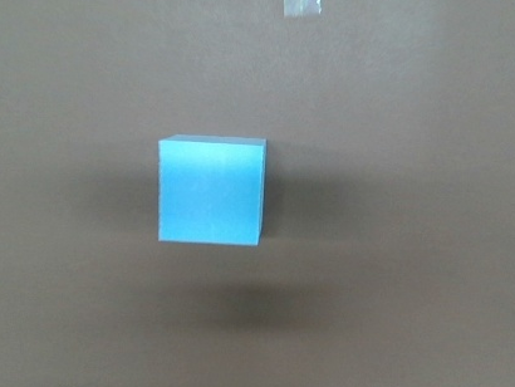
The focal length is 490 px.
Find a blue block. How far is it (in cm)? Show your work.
Location: (210, 175)
Endpoints: (208, 243), (213, 137)
Apparent span = √((213 − 208)² + (243 − 137)²) = 106 px
Physical span ≈ 6.2 cm
Depth = focal length × physical span / apparent span = 490 × 6.2 / 106 = 28.7 cm
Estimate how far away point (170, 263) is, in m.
0.356
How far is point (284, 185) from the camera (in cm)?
34.2
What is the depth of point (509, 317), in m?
0.363
